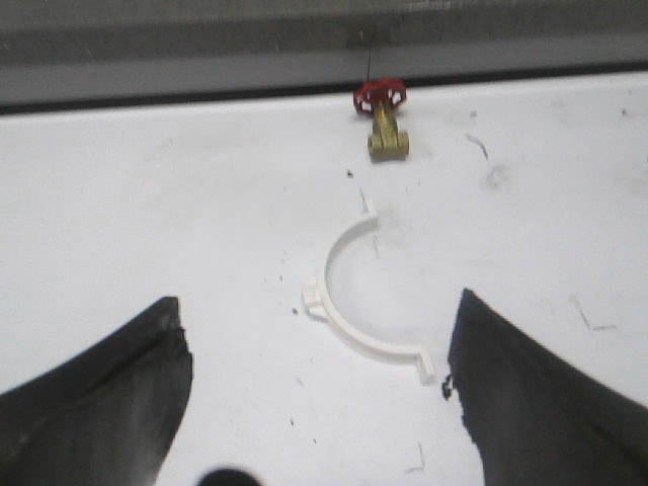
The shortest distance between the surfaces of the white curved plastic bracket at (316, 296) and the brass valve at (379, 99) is 54 mm.
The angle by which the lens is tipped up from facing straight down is 35 deg.
